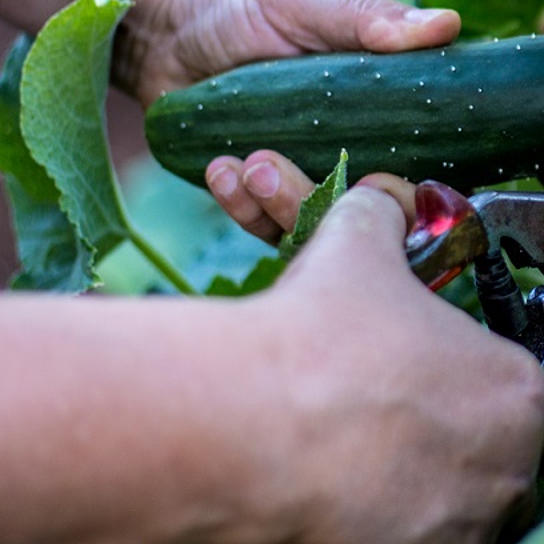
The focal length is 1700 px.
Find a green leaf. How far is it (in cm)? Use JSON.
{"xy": [75, 114], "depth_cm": 71.1}
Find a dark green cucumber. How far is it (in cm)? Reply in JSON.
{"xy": [426, 108], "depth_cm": 62.4}
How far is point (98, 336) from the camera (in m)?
0.421
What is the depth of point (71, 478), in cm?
41.2
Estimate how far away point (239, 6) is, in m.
0.708
